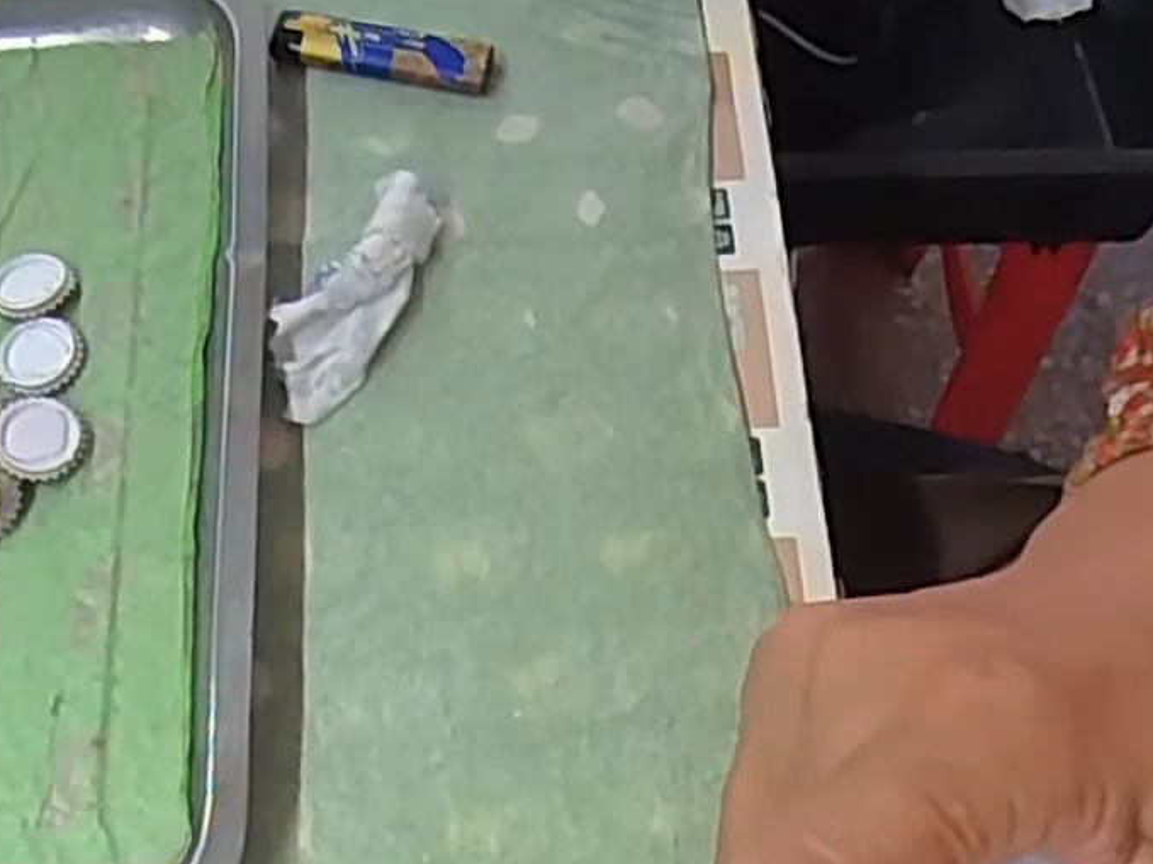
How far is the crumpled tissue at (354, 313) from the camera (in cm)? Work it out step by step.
Endpoints: (435, 207), (283, 386)
Actual size ≈ 7.6 cm
Size in pixels = √((435 - 283)² + (386 - 207)²) = 235 px
Focal length ≈ 1270 px
Depth = focal length × actual size / size in pixels = 1270 × 7.6 / 235 = 41.1 cm
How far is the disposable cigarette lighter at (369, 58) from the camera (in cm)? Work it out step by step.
Endpoints: (272, 33), (494, 70)
Actual size ≈ 8.1 cm
Size in pixels = √((494 - 272)² + (70 - 33)²) = 225 px
Depth = focal length × actual size / size in pixels = 1270 × 8.1 / 225 = 45.7 cm
